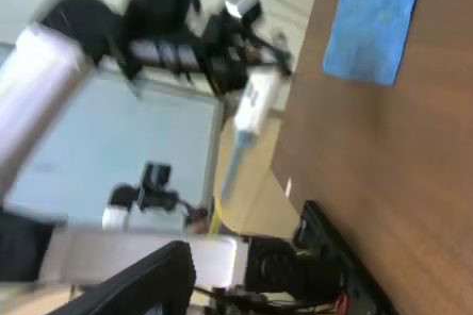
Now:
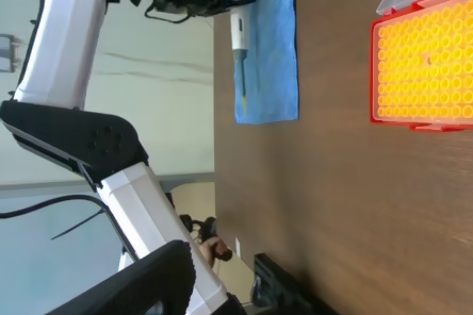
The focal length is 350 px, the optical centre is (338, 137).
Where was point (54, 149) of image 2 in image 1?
moved
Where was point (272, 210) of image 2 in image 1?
[335, 165]
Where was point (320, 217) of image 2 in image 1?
[386, 188]
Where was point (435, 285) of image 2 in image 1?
out of view
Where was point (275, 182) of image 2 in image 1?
[347, 140]
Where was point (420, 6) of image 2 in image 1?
out of view
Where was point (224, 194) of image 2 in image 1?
[288, 134]
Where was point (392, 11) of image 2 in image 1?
out of view
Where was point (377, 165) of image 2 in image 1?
[471, 158]
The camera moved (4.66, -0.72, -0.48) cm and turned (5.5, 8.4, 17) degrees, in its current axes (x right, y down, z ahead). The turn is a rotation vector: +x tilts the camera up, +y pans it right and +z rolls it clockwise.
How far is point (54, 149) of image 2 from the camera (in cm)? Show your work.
Match in image 1: it moved, so can't triangulate
Depth ~ 38.4 cm
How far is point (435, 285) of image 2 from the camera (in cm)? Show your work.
Match in image 1: out of view, so can't triangulate
Depth ~ 31.3 cm
